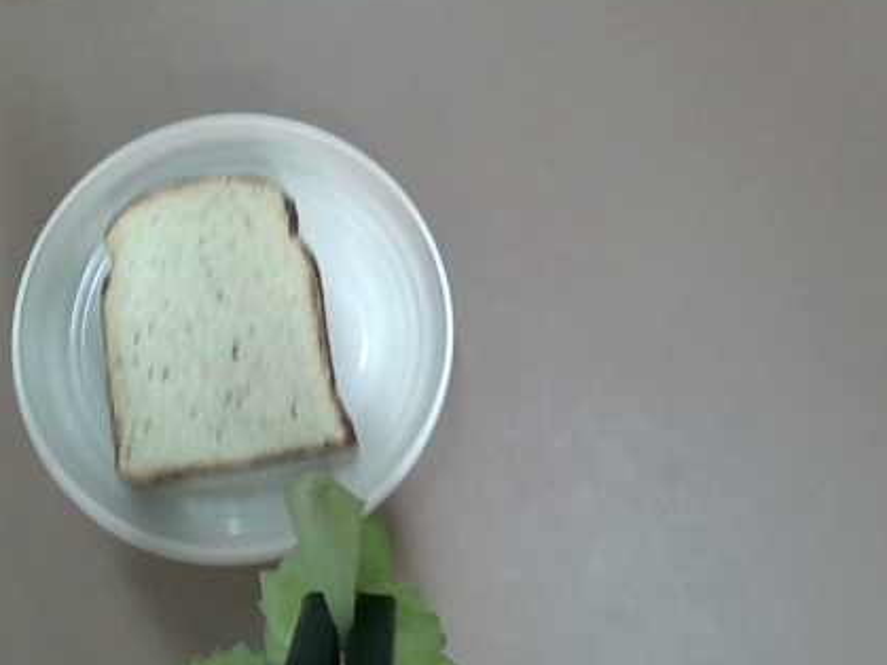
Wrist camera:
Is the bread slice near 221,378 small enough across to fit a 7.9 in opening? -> yes
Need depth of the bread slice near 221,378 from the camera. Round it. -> 37 cm
